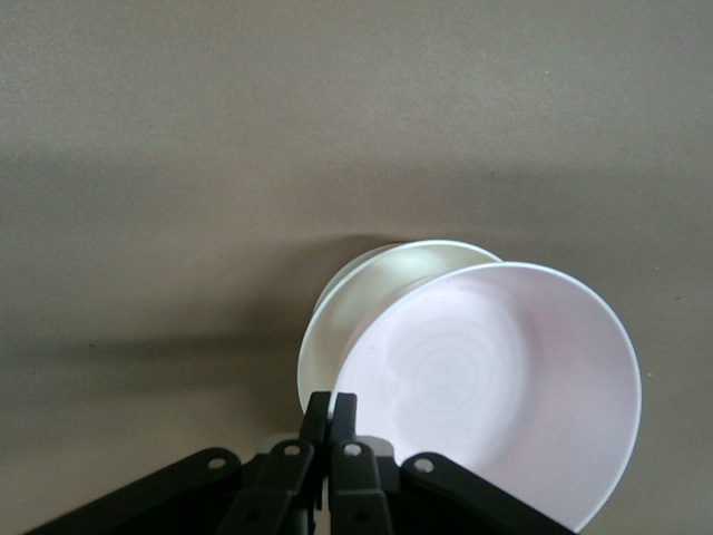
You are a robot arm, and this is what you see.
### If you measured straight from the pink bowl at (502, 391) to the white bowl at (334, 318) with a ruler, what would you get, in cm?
8.5

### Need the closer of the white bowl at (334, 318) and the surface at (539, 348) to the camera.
surface at (539, 348)

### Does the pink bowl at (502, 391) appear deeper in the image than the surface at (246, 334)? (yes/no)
no

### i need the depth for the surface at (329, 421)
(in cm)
14.4

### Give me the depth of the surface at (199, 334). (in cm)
21.1

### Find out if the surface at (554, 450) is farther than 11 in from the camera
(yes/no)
no

